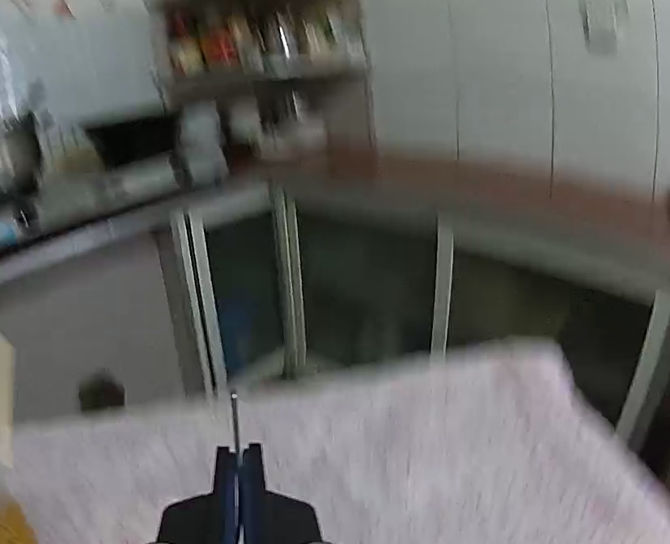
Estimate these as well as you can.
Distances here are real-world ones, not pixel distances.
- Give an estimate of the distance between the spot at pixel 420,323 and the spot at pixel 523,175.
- That's roughly 54.7 centimeters.
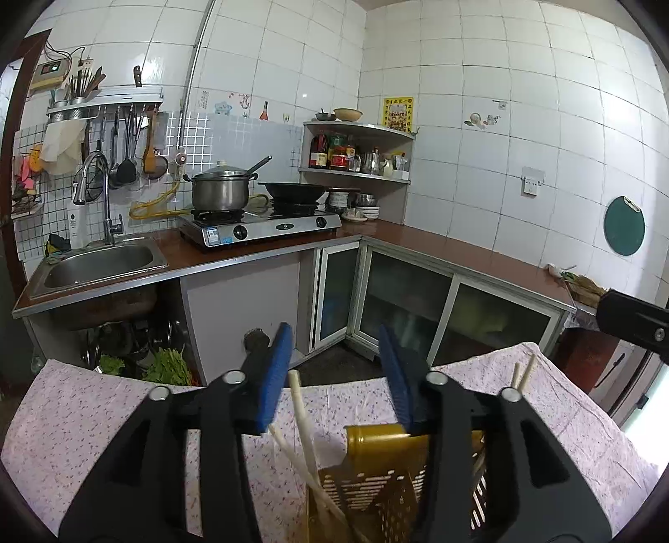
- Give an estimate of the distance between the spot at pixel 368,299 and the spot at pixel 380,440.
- That's roughly 134.9 centimeters.
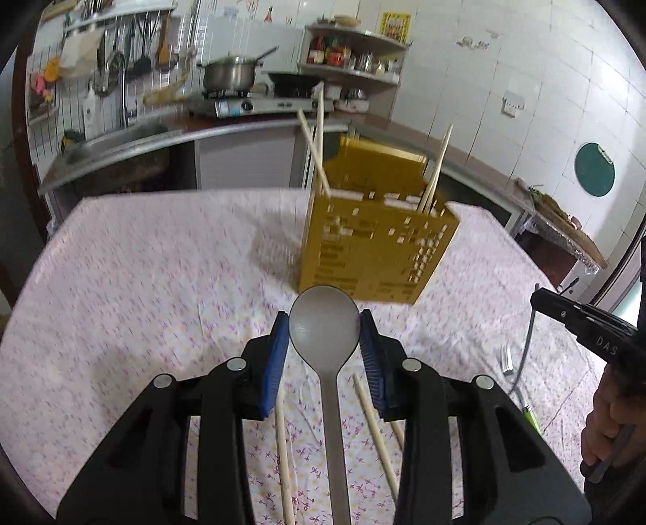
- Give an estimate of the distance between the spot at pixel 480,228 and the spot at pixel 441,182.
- That's roughly 71.5 centimeters.
